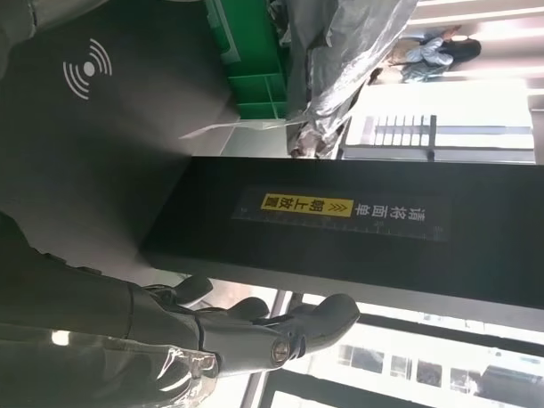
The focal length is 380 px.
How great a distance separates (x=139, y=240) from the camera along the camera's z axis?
0.404 meters

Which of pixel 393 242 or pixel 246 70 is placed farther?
pixel 246 70

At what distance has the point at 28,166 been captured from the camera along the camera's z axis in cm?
28.8

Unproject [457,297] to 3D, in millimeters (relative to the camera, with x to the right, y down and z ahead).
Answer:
(138, 70, 291)

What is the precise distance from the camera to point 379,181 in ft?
1.257

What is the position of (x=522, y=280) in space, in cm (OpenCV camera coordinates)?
(18.3, 5.6, 28.6)

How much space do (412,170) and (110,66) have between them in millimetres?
309

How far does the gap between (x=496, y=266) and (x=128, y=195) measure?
0.335 meters

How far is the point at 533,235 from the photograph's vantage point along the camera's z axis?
1.003 ft

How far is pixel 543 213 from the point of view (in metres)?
0.316

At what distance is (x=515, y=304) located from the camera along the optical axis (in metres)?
0.277

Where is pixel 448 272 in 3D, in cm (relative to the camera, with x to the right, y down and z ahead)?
(13.7, 5.3, 30.4)

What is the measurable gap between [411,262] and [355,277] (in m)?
0.047

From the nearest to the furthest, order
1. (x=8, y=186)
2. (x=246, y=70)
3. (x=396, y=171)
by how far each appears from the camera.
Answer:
1. (x=8, y=186)
2. (x=396, y=171)
3. (x=246, y=70)

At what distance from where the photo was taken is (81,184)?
13.15 inches

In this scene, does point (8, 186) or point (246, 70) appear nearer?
point (8, 186)

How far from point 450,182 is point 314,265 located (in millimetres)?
148

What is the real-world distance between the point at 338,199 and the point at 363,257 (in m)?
0.072

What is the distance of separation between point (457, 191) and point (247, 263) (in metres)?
0.201

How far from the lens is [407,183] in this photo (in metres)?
0.372

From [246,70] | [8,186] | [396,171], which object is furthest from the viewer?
[246,70]

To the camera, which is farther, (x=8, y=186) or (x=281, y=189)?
(x=281, y=189)

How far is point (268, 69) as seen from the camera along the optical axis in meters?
0.550
